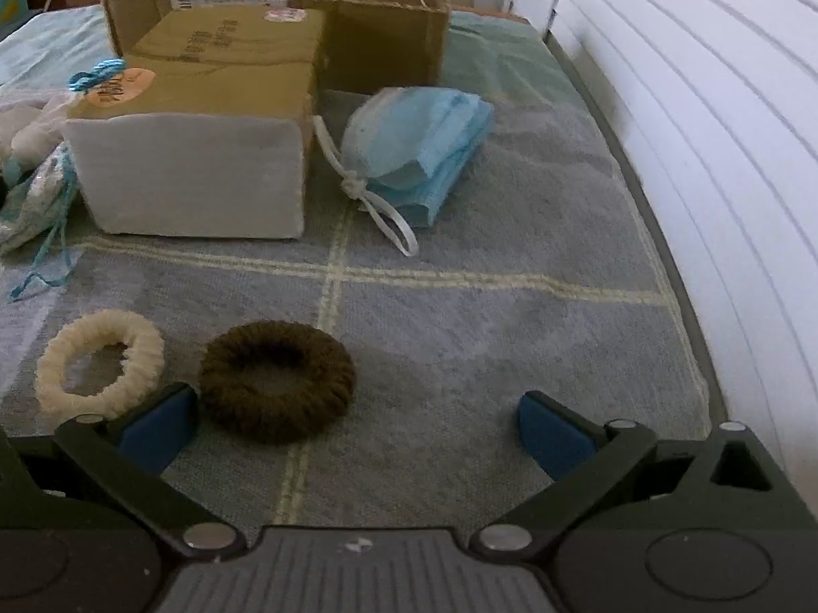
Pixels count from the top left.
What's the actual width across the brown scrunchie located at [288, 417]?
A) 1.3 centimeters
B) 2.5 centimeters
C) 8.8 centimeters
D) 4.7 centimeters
D
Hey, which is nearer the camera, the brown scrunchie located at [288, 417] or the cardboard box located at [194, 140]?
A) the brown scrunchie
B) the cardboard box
A
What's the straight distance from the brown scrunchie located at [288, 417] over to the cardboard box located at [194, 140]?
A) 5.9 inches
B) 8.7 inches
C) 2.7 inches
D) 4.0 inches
D
